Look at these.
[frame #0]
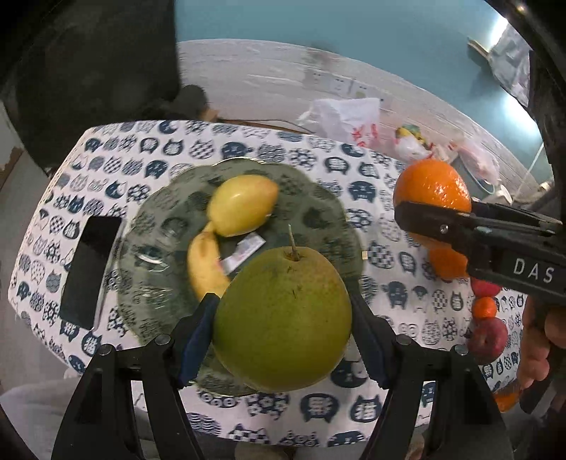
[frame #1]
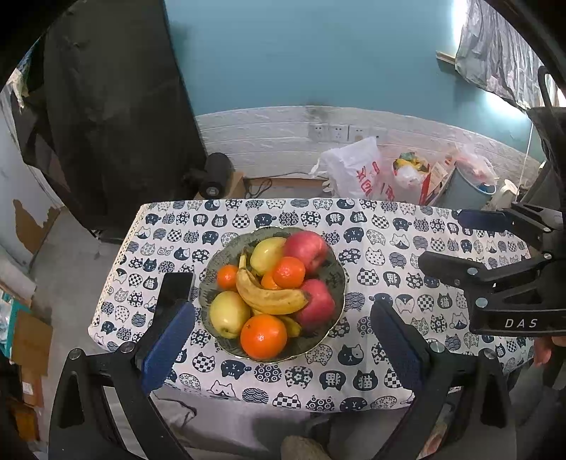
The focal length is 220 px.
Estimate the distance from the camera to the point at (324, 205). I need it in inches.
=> 18.2 inches
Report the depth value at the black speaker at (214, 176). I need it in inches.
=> 34.0 inches
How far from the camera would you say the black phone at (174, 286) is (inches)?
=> 15.6 inches
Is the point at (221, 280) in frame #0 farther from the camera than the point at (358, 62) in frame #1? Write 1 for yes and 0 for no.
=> 0
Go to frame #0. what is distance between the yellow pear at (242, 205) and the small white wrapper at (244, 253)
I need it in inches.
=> 2.3 inches
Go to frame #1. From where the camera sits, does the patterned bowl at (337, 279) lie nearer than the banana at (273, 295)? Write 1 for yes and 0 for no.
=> 0
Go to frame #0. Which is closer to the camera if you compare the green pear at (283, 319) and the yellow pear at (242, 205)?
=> the green pear
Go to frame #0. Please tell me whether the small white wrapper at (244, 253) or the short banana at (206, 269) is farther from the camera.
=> the small white wrapper
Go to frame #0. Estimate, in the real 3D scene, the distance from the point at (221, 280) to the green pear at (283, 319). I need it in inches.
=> 5.3 inches
